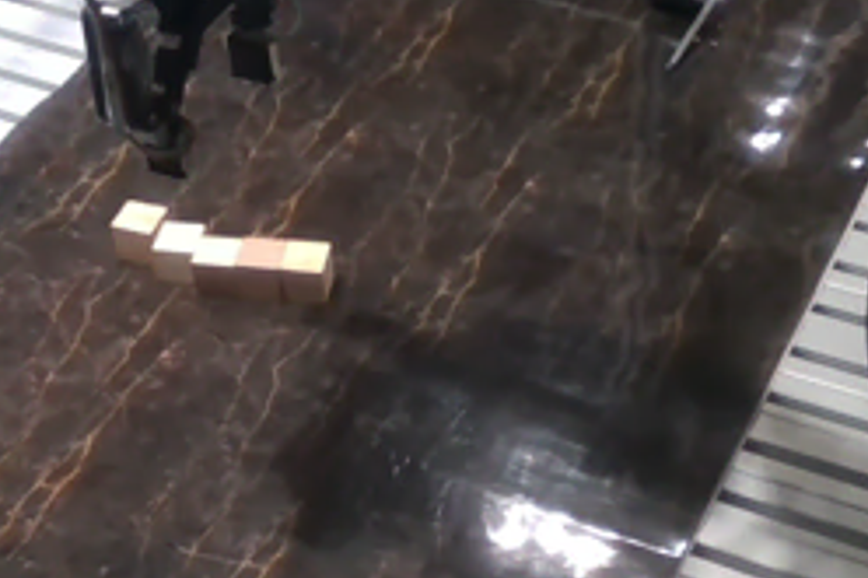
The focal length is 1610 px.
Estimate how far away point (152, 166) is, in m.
0.80
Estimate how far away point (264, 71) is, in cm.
85.3
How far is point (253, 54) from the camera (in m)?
0.85
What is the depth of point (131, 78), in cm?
73.5
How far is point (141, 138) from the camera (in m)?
0.78
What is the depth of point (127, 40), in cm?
72.2
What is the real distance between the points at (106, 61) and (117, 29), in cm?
2.0
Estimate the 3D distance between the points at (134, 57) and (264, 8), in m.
0.12
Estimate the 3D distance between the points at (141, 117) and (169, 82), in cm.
2.6
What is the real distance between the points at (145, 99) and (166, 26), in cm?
3.8
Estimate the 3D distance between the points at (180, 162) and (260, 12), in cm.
9.5
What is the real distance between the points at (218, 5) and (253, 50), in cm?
6.4
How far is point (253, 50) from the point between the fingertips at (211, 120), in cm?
4.6
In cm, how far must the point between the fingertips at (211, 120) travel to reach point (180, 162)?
4.7
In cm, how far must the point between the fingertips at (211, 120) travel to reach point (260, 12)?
6.1
